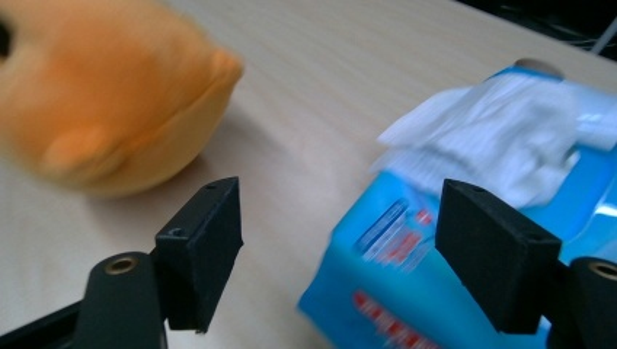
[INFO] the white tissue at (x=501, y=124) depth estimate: 164 mm.
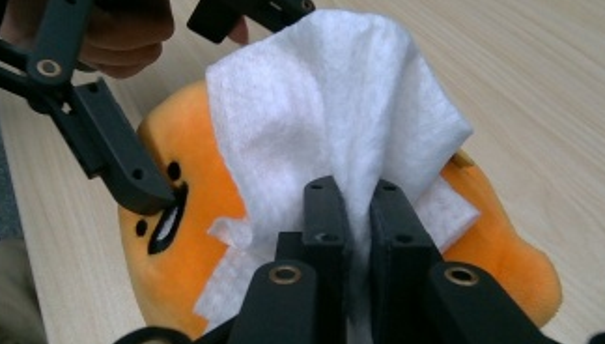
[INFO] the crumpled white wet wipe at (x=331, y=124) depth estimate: 107 mm.
